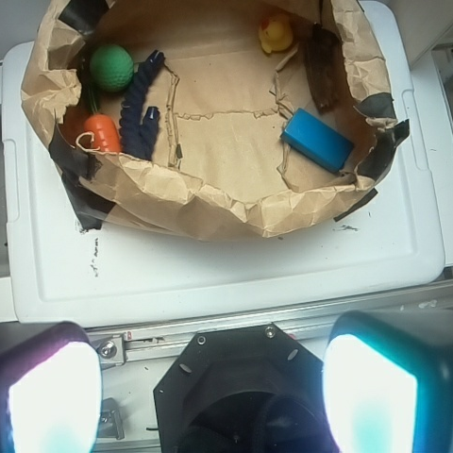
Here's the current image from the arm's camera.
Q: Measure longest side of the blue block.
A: about 0.061 m
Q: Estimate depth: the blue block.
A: about 0.277 m
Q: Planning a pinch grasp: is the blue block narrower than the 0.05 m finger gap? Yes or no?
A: yes
